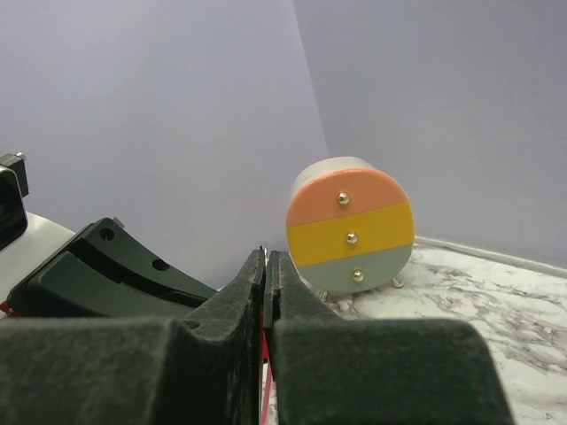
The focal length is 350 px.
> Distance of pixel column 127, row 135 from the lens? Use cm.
73.3
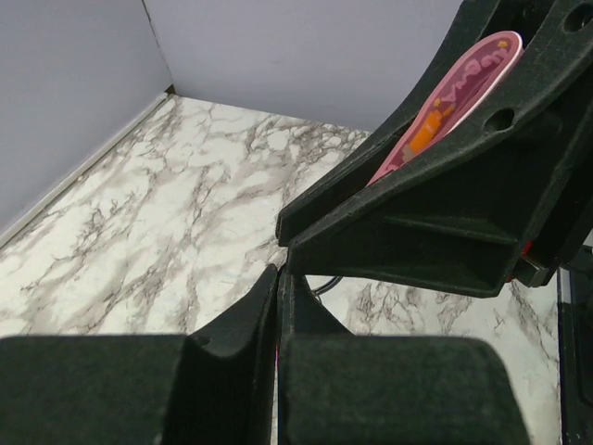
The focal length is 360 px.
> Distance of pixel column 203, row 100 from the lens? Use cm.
80.1
